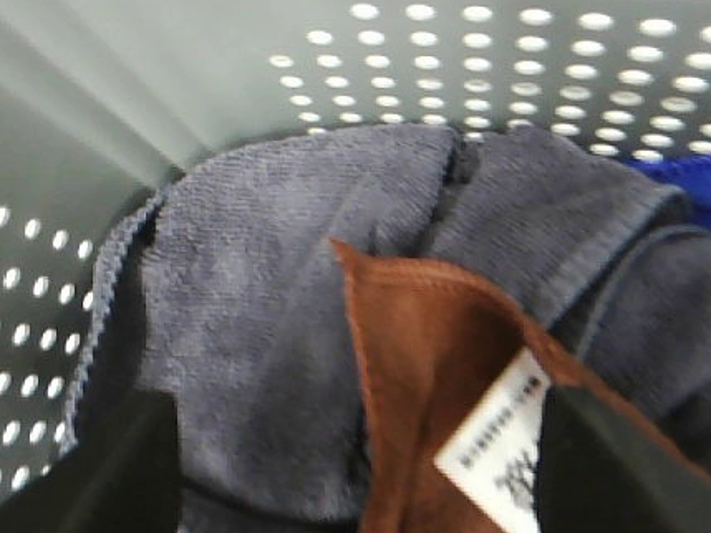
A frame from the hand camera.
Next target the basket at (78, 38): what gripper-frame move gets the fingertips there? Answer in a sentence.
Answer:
The fingertips need to go 4.8 cm left, 5.3 cm up and 4.8 cm forward.
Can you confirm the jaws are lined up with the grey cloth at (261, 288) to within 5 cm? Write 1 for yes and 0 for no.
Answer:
1
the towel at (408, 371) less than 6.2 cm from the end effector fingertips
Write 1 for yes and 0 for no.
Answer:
1
